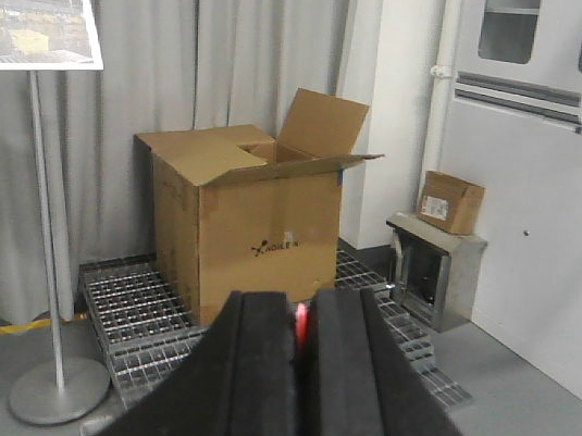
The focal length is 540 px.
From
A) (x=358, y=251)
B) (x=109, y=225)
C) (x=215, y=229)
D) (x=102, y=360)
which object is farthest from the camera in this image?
(x=358, y=251)

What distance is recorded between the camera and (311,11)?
1994 mm

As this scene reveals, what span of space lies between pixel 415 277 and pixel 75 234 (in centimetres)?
127.1

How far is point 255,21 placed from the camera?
6.484 ft

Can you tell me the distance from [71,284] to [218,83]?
89.1 centimetres

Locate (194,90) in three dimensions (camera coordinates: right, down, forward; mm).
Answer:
(-360, -474, 1988)

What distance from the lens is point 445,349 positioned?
1.970 metres

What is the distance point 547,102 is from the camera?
170.5 centimetres

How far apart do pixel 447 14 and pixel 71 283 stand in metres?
1.704

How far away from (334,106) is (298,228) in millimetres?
446

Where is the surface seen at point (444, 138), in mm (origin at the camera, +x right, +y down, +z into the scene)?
(620, -322, 2152)

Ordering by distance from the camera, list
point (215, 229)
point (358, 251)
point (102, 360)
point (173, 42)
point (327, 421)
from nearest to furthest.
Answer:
point (327, 421)
point (215, 229)
point (102, 360)
point (173, 42)
point (358, 251)

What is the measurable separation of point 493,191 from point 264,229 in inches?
35.84

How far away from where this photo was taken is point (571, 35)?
1.598m

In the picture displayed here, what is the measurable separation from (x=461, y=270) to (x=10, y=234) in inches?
61.85

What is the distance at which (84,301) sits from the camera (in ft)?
6.464

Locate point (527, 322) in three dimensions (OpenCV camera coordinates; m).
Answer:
(0.830, 0.366, 1.912)

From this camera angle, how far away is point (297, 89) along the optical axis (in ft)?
6.511

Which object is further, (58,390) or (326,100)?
(326,100)

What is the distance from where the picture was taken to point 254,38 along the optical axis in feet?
6.569

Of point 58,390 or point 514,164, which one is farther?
point 514,164

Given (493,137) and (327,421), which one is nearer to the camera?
(327,421)

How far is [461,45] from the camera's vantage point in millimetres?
2000
